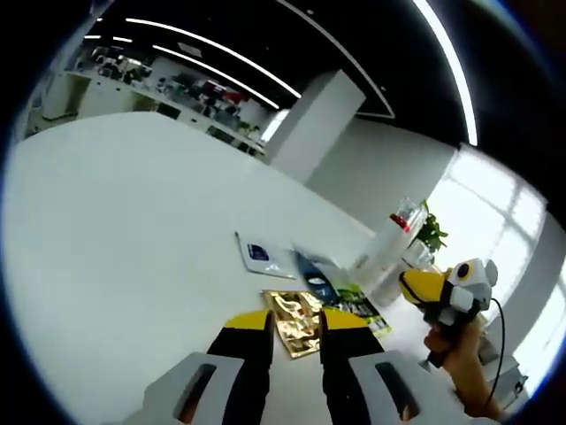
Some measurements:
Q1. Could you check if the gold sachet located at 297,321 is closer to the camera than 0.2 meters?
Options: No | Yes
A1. Yes

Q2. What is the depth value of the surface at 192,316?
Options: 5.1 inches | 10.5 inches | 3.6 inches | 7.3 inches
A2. 3.6 inches

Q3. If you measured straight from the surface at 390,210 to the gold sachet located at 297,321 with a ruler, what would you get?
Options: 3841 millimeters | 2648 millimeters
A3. 2648 millimeters

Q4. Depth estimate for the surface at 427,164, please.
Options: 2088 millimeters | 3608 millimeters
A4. 2088 millimeters

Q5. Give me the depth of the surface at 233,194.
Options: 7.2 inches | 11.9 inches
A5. 11.9 inches

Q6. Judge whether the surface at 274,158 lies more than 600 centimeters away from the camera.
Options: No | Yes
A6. No

